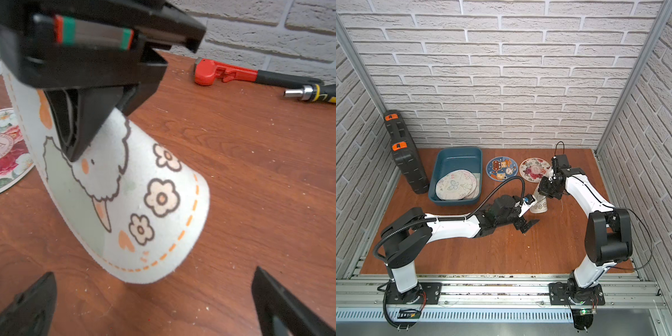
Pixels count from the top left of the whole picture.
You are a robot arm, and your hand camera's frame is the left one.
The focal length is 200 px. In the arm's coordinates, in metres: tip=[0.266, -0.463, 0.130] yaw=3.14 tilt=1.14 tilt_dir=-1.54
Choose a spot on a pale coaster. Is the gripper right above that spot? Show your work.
Pale coaster: pixel (153, 203)
Going straight down, the gripper lands at: (159, 283)
Gap right in the image ≈ 0.000 m
Gap up in the image ≈ 0.027 m
Image right, in the arm's axes = (cos(yaw), sin(yaw)) = (cos(3.14), sin(3.14)) = (-1.000, 0.002)
Image up, in the arm's axes = (-sin(yaw), cos(yaw)) = (-0.002, -1.000)
Move = gap right × image right + gap up × image up = 0.000 × (-1.000, 0.002) + 0.027 × (-0.002, -1.000) = (0.000, -0.027) m
Target = tip + move = (0.266, -0.463) + (0.000, -0.027) = (0.266, -0.490) m
Length of the move = √(0.000² + (-0.027)²) = 0.027 m
Lined up (within 0.02 m)? 0.027 ≥ 0.02, so no
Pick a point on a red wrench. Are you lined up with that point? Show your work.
Red wrench: pixel (223, 74)
Going straight down, the gripper lands at: (159, 283)
Gap right in the image ≈ 0.119 m
Gap up in the image ≈ 0.330 m
Image right, in the arm's axes = (cos(yaw), sin(yaw)) = (cos(3.14), sin(3.14)) = (-1.000, 0.002)
Image up, in the arm's axes = (-sin(yaw), cos(yaw)) = (-0.002, -1.000)
Move = gap right × image right + gap up × image up = 0.119 × (-1.000, 0.002) + 0.330 × (-0.002, -1.000) = (-0.120, -0.330) m
Target = tip + move = (0.266, -0.463) + (-0.120, -0.330) = (0.146, -0.793) m
Length of the move = √((-0.120)² + (-0.330)²) = 0.351 m
Lined up (within 0.02 m)? 0.351 ≥ 0.02, so no
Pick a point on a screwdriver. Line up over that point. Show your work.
Screwdriver: pixel (327, 92)
Going straight down, the gripper lands at: (159, 283)
Gap right in the image ≈ 0.266 m
Gap up in the image ≈ 0.255 m
Image right, in the arm's axes = (cos(yaw), sin(yaw)) = (cos(3.14), sin(3.14)) = (-1.000, 0.002)
Image up, in the arm's axes = (-sin(yaw), cos(yaw)) = (-0.002, -1.000)
Move = gap right × image right + gap up × image up = 0.266 × (-1.000, 0.002) + 0.255 × (-0.002, -1.000) = (-0.267, -0.254) m
Target = tip + move = (0.266, -0.463) + (-0.267, -0.254) = (-0.001, -0.717) m
Length of the move = √((-0.267)² + (-0.254)²) = 0.369 m
Lined up already (within 0.02 m)? 0.369 ≥ 0.02, so no
